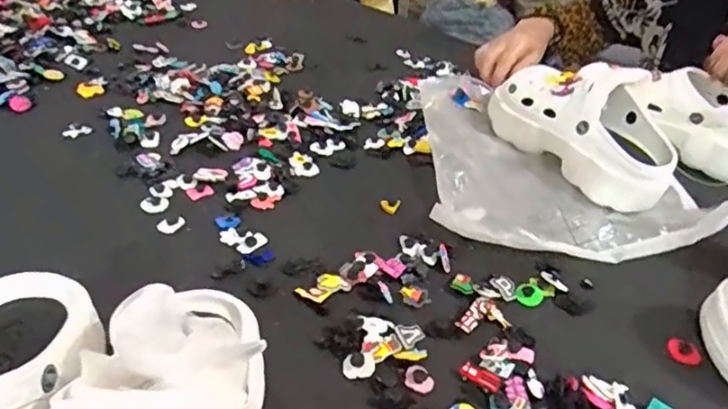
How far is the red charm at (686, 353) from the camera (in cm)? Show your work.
Endpoints: (666, 343), (702, 361)
Physical size ≈ 3.4 cm
Apparent size = sqrt((702 - 666)^2 + (361 - 343)^2) = 40 px
Focal length ≈ 580 px
Depth = focal length * physical size / apparent size = 580 * 3.4 / 40 = 49.3 cm
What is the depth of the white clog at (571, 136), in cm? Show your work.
Endpoints: (495, 134), (665, 135)
Physical size ≈ 20.7 cm
Apparent size = sqrt((665 - 495)^2 + (135 - 134)^2) = 170 px
Depth = focal length * physical size / apparent size = 580 * 20.7 / 170 = 70.6 cm
